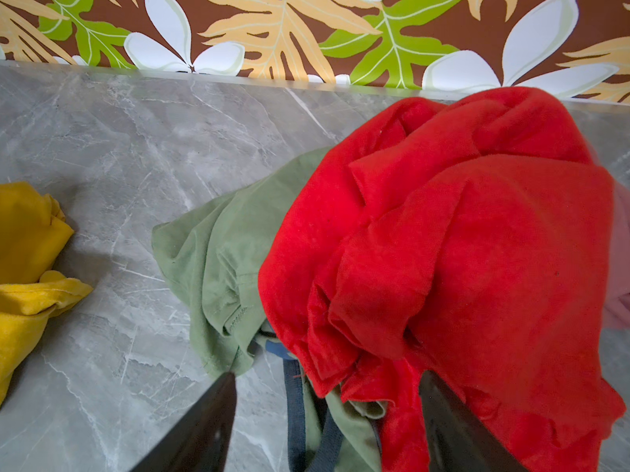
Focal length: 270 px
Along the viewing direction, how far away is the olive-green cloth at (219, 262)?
8.6 in
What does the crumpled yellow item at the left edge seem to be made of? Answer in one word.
Fabric
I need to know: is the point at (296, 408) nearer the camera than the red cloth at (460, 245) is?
No
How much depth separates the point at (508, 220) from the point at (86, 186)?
10.2 in
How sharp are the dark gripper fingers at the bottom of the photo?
Blurry and out of focus
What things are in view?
Crumpled red, olive-green, yellow and pink cloths lie on a grey marbled surface beside a leaf-patterned panel, with two dark gripper fingers at the bottom edge.
